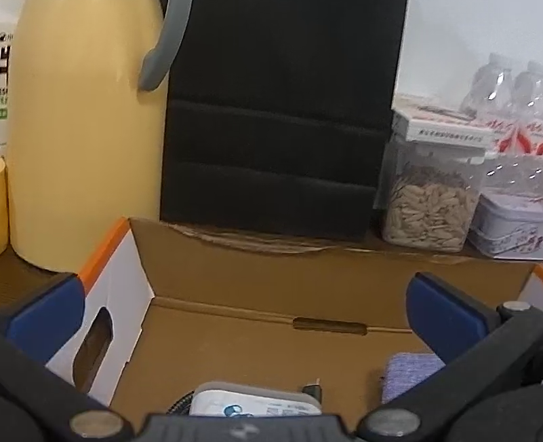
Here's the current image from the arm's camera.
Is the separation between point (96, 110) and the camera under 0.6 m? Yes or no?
yes
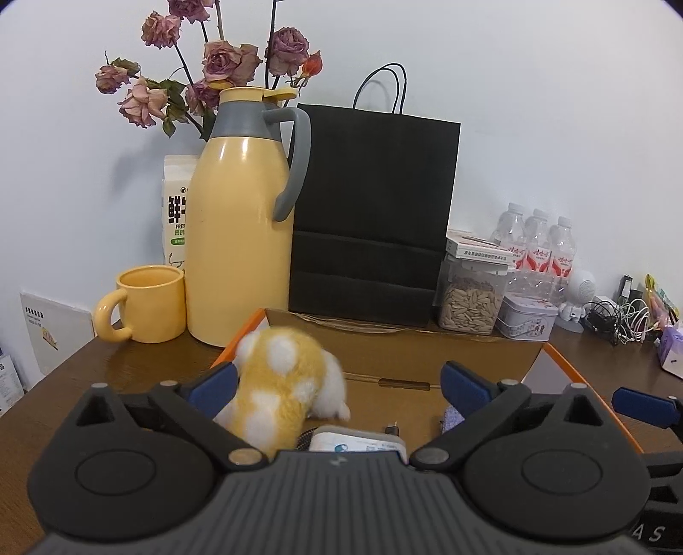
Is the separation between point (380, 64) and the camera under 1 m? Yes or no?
yes
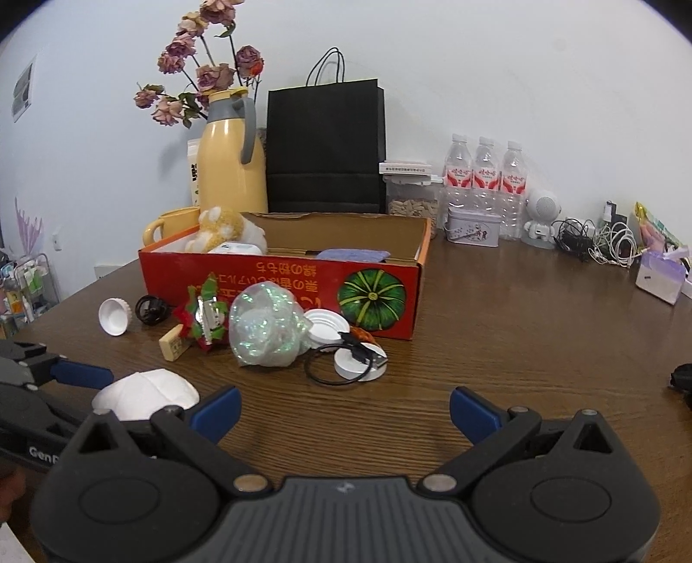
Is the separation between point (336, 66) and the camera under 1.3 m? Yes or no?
yes
